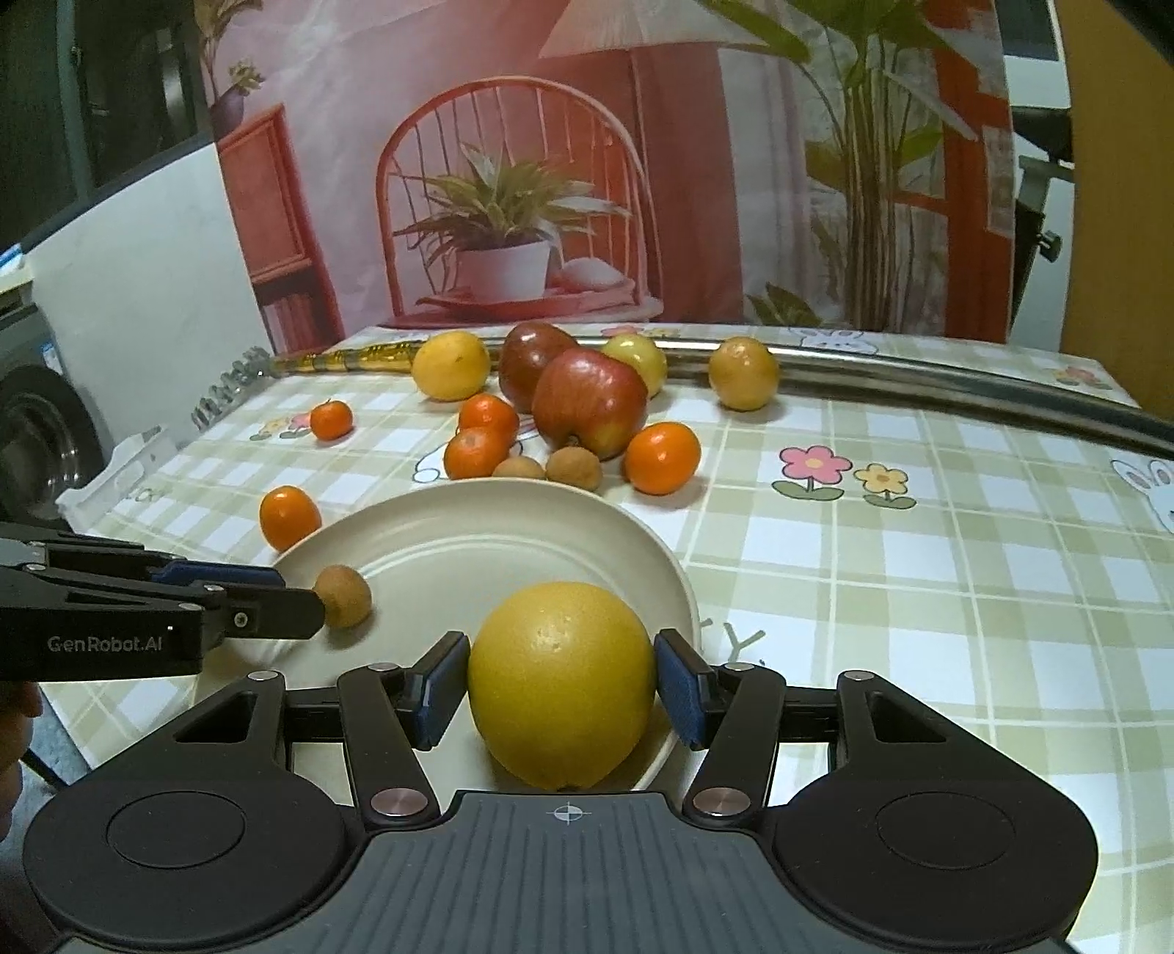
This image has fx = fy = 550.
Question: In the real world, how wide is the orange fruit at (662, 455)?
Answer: 4.1cm.

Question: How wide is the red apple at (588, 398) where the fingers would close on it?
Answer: 6.2cm.

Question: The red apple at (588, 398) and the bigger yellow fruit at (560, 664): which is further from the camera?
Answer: The red apple.

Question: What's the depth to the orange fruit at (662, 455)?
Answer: 26.9cm.

